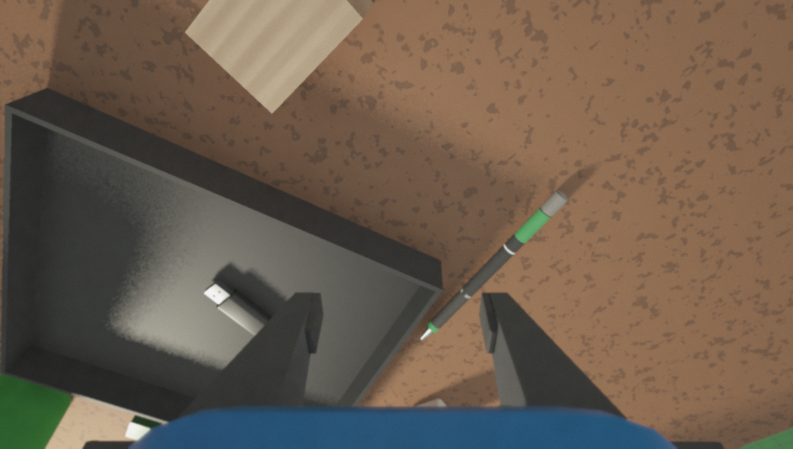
Q1. Along the direction of approach, how far does the block @ column 274, row 39 lie ahead of the tips in centimeters?
A1. 8.2

Q2. Tool tip moves 18 centimeters along its heading. Still short of the pen @ column 497, row 261 afterwards? Write 1 for yes and 0 for no.
A2. 0

Q3. I need to line up with the block @ column 274, row 39. How far sideways in centimeters?
A3. left: 4.7

Q4. Estimate the left/right move needed to align the gripper with the USB stick @ column 237, row 307. Give it in centimeters.
A4. left: 10.3

Q5. How far must the end effector move forward until its tips are level with the USB stick @ column 237, row 307 in centimeters?
A5. 11.5

